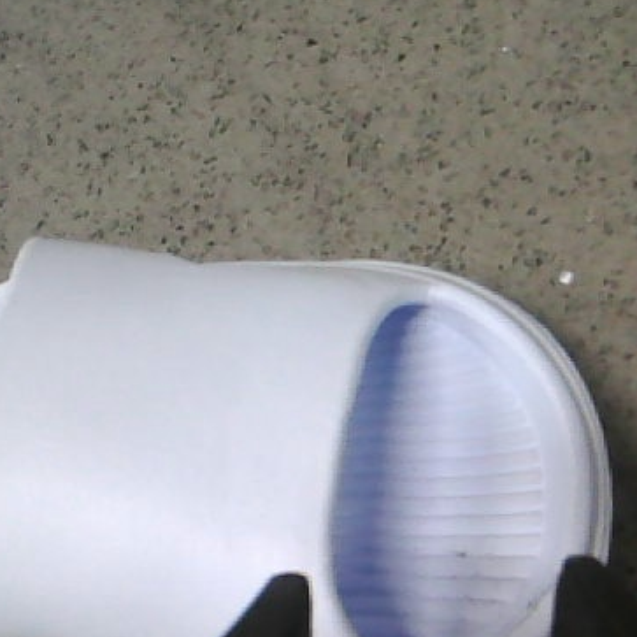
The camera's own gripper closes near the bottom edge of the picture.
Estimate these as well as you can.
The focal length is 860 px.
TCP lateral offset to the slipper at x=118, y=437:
6.1 centimetres to the left
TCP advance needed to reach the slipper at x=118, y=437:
5.5 centimetres
